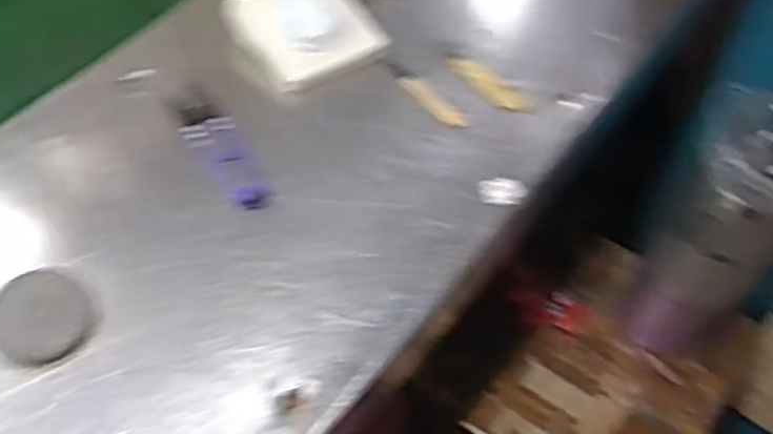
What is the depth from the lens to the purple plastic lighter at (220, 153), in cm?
53.7
